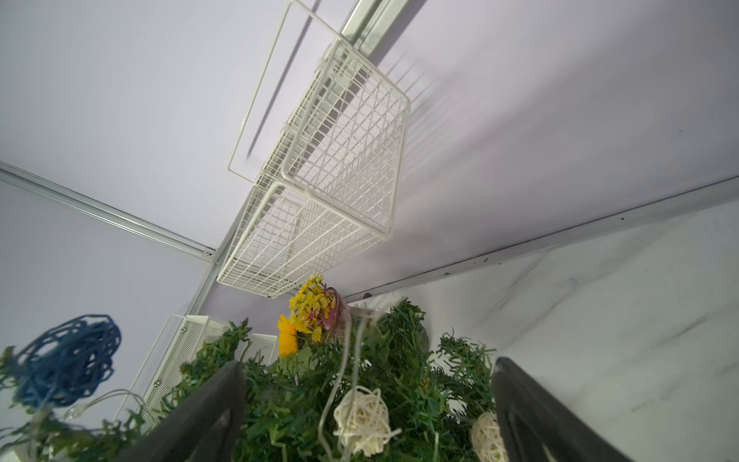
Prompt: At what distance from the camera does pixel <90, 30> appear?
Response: The scene depth at pixel <90, 30> is 28.1 centimeters.

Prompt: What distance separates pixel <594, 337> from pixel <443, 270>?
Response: The segment joining pixel <594, 337> and pixel <443, 270> has a length of 28.0 centimeters.

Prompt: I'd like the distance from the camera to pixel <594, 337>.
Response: Pixel <594, 337> is at a depth of 31.0 centimeters.

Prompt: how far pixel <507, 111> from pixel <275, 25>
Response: Pixel <507, 111> and pixel <275, 25> sit about 24.6 centimeters from each other.

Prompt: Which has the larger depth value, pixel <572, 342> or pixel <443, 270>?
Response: Comparing pixel <443, 270> and pixel <572, 342>, the more distant object is pixel <443, 270>.

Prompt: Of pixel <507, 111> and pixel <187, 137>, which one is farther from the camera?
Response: Comparing how far pixel <187, 137> and pixel <507, 111> are from the camera, the farther is pixel <187, 137>.

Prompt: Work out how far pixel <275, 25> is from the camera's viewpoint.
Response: From the look of it, pixel <275, 25> is 24.5 centimeters from the camera.

